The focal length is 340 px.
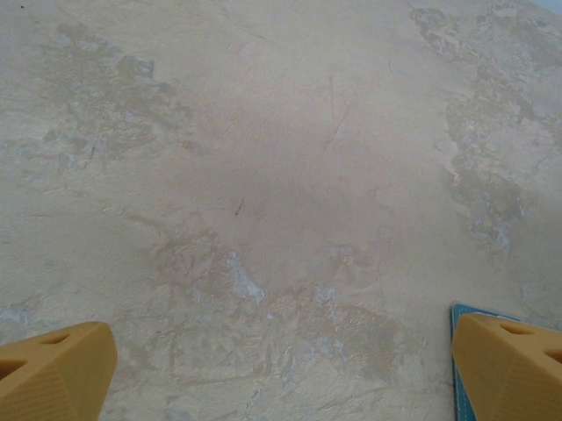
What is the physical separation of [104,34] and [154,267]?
18.7 centimetres

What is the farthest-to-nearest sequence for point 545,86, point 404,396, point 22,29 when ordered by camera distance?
point 545,86 > point 22,29 > point 404,396

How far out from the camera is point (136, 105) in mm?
241

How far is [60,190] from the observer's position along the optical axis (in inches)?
8.03

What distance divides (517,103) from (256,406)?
0.40 m

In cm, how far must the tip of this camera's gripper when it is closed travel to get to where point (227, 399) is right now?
11.8

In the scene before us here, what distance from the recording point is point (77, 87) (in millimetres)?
234

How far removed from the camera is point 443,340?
0.769 feet

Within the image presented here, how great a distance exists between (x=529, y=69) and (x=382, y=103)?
0.785 feet

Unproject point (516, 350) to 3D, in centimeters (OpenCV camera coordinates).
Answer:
(4.8, 2.8, 6.8)

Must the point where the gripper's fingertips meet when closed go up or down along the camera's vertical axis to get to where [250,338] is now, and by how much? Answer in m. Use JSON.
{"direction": "down", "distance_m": 0.042}

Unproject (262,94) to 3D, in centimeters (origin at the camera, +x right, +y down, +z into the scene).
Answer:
(-1.2, -9.3, 27.8)

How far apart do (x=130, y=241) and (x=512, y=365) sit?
0.19m

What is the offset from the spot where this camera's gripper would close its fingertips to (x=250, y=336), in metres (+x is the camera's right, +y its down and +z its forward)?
(-0.017, 0.041, 0.107)

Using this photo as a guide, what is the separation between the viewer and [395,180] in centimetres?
28.0

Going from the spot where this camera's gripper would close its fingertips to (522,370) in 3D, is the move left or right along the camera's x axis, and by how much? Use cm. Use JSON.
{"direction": "right", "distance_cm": 4.7}

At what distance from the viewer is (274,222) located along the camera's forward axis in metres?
0.23

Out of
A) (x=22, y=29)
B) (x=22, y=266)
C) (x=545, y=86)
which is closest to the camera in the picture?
(x=22, y=266)

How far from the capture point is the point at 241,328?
0.661 feet

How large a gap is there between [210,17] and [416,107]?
0.674ft

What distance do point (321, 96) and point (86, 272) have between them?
0.732 feet

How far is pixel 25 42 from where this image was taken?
237mm

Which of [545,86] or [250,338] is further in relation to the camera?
[545,86]

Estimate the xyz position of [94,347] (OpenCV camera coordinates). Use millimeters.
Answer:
(-47, 36, 87)

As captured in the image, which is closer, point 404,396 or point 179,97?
point 404,396

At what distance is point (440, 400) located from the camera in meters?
0.22
